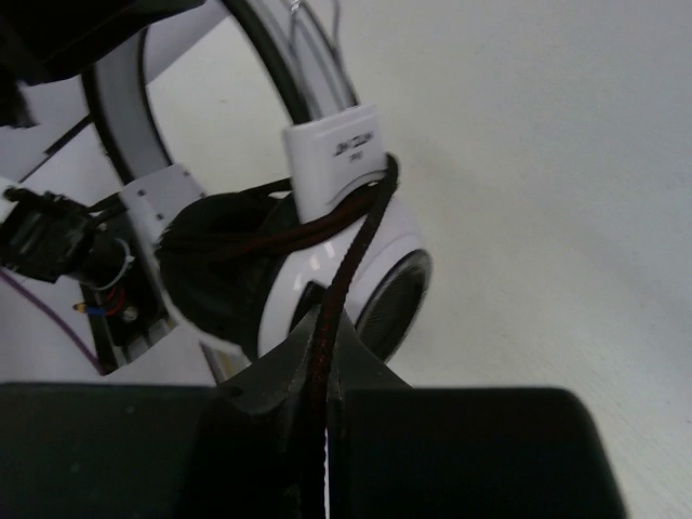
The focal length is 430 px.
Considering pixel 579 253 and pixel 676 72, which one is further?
pixel 676 72

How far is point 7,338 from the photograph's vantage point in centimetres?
54.9

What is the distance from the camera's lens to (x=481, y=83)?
0.426m

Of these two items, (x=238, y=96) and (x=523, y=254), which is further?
(x=238, y=96)

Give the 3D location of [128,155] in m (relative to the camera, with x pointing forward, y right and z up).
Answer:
(0.236, -0.123, 0.062)

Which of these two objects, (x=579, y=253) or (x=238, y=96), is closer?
(x=579, y=253)

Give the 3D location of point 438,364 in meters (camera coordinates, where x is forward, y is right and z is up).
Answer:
(0.340, 0.074, -0.080)

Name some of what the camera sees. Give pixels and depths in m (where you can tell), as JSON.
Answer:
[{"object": "cord", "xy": [344, 270]}, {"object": "small white block", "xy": [335, 162], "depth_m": 0.153}]

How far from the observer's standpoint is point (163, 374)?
0.435 m

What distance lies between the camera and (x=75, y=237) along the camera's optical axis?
417 millimetres

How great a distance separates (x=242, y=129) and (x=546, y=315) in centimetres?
41.0

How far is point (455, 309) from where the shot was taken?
0.352m

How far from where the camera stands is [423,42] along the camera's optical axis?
0.475m

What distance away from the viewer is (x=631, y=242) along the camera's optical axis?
0.322m

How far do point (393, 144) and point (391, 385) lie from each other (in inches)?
15.43

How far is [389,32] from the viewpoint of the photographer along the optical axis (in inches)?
19.68

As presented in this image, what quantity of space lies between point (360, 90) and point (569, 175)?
248 millimetres

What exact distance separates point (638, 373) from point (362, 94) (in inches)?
14.83
